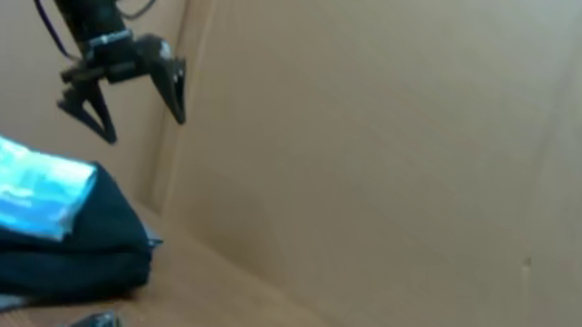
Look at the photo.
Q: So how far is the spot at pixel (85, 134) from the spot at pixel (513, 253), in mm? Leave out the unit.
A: 829
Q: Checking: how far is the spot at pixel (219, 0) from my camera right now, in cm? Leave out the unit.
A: 103.6
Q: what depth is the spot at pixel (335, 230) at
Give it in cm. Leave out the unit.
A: 80.9
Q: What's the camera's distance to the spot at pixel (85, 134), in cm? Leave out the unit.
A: 104.7
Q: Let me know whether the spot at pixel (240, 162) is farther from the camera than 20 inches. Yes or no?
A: Yes
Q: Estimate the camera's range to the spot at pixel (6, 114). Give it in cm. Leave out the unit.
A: 95.8
